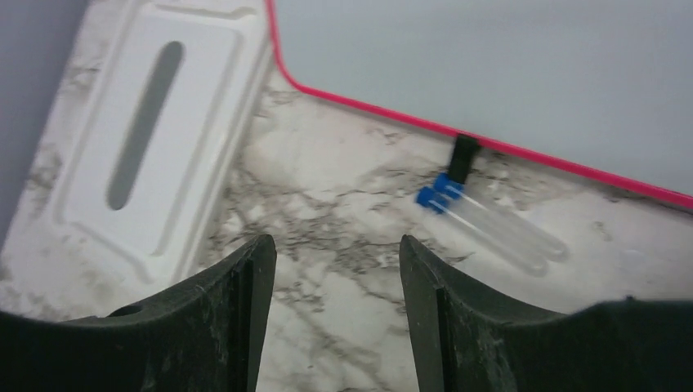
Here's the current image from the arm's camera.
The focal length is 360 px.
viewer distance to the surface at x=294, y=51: 24.8 centimeters
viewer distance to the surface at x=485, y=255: 21.5 centimeters
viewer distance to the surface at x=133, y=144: 33.6 centimeters
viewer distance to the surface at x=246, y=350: 10.7 centimeters
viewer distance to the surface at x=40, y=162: 42.6 centimeters
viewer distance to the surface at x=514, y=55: 16.8 centimeters
